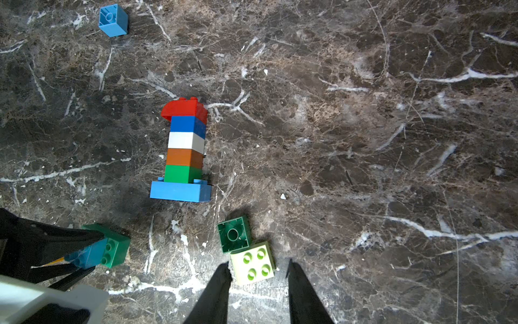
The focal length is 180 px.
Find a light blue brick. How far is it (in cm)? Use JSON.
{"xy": [195, 192], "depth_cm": 21.0}
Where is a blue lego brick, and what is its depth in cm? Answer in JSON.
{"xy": [112, 15], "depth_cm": 27.9}
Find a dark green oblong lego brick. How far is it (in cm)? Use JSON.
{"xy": [232, 230], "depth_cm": 21.1}
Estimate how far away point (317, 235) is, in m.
0.211
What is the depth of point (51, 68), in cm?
31.5
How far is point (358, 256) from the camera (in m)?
0.202
